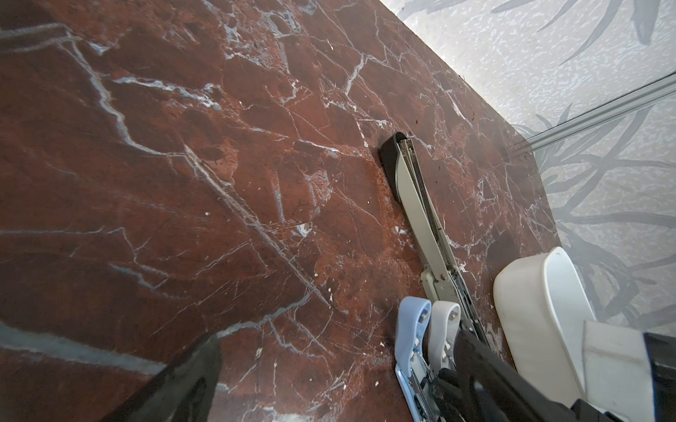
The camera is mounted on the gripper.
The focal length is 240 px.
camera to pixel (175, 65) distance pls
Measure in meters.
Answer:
roughly 0.158 meters
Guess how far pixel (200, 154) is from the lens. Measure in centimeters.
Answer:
roughly 15.2 centimeters
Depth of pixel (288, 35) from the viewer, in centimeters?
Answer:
roughly 22.7 centimeters
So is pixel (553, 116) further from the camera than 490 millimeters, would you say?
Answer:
yes
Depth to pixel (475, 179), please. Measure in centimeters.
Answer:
roughly 39.4 centimeters
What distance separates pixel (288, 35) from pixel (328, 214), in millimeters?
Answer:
roughly 168 millimeters
